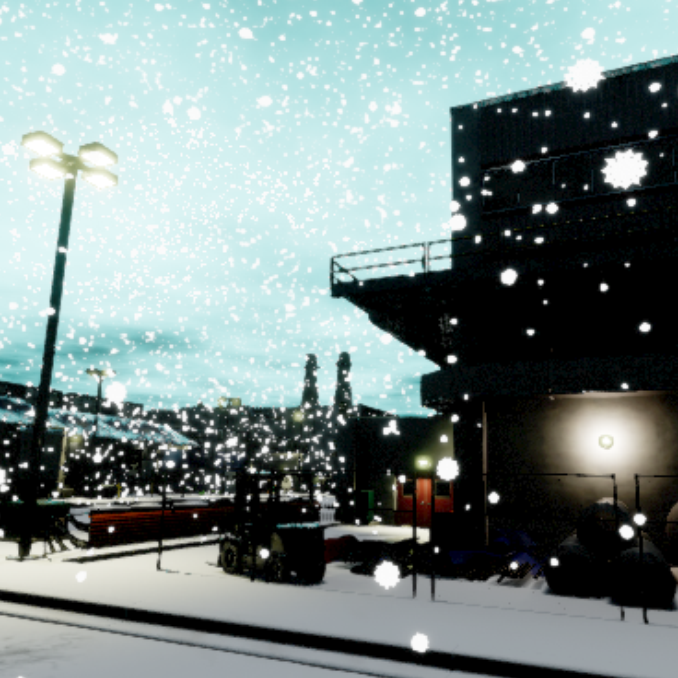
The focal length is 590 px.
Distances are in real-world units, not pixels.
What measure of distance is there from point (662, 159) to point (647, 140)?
2.43 feet

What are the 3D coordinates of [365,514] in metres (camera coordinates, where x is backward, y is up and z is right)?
(-26.48, -8.08, 1.29)

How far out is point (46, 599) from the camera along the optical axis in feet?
31.2

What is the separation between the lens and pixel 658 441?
52.9ft

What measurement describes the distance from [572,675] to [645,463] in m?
11.8

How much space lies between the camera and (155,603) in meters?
8.94

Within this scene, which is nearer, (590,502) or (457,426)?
(590,502)

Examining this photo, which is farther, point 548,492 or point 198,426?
point 198,426

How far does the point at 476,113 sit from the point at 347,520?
17.9 metres

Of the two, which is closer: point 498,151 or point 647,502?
point 647,502

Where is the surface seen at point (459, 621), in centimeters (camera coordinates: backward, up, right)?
(-813, -403, 173)

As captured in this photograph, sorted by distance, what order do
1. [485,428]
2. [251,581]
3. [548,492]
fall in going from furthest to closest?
1. [485,428]
2. [548,492]
3. [251,581]

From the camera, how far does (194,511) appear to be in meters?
19.2

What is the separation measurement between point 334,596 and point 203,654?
9.92ft

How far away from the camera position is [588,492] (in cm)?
1658

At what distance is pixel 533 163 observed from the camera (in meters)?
19.6

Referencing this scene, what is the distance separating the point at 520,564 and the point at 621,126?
1390cm

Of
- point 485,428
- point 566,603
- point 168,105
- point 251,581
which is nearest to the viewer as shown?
point 168,105

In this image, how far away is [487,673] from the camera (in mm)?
6447

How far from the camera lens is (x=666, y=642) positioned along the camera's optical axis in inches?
284

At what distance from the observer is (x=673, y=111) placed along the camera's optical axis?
18.0 metres

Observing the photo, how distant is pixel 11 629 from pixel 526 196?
17.9 m

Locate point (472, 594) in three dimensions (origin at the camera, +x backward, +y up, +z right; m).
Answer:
(-10.97, -4.91, 2.58)
